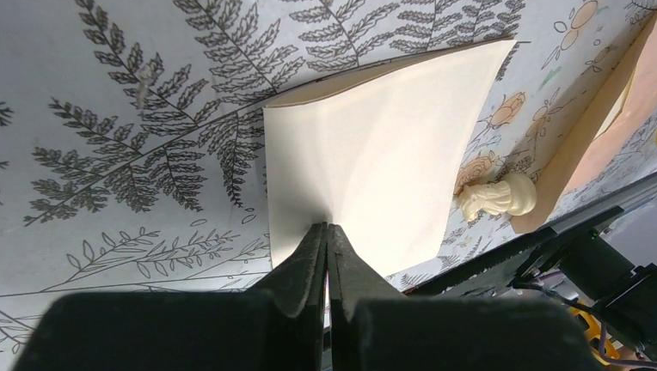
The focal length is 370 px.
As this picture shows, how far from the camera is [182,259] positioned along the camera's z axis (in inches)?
4.78

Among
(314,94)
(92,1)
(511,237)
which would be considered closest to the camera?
(92,1)

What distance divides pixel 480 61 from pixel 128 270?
13.3 cm

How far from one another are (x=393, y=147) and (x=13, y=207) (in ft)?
0.361

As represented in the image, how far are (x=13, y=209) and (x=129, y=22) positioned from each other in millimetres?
50

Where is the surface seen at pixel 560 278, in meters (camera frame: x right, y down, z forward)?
(0.318, 0.128, 0.500)

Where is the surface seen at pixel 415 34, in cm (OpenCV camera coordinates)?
(2.5, -4.3, 10.5)

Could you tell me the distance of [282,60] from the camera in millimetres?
90

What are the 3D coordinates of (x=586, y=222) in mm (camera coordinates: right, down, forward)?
(309, 45, 437)

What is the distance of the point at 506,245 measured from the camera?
1.232ft

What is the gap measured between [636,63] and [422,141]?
5.18 inches

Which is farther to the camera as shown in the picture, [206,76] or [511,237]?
[511,237]

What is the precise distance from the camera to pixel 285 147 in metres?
0.108

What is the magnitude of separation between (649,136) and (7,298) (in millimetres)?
448

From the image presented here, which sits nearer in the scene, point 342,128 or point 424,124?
point 342,128

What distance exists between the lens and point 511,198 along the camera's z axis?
19.9 centimetres

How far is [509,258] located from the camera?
1.210 ft

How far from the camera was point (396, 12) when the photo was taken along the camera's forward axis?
97 mm

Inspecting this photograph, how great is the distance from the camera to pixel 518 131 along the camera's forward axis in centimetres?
18.3

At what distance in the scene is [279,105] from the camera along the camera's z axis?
96 mm

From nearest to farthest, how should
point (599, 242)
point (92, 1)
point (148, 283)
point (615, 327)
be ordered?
1. point (92, 1)
2. point (148, 283)
3. point (615, 327)
4. point (599, 242)

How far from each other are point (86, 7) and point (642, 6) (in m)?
0.210

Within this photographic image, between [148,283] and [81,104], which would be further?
[148,283]
